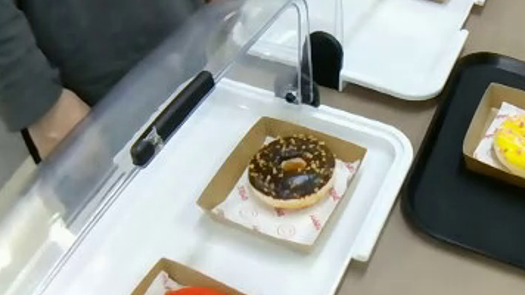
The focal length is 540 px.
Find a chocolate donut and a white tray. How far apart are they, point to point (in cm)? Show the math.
Chocolate donut: pixel (292, 168), depth: about 55.8 cm
White tray: pixel (155, 220), depth: about 53.7 cm
Offset across the image: about 15.4 cm
Depth offset = 55.8 - 53.7 = 2.1 cm
Total distance = sqrt(offset across the image^2 + depth offset^2) = sqrt(15.4^2 + 2.1^2) = 15.5 cm
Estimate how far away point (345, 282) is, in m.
0.51
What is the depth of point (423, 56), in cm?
72.8
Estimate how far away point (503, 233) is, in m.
0.55
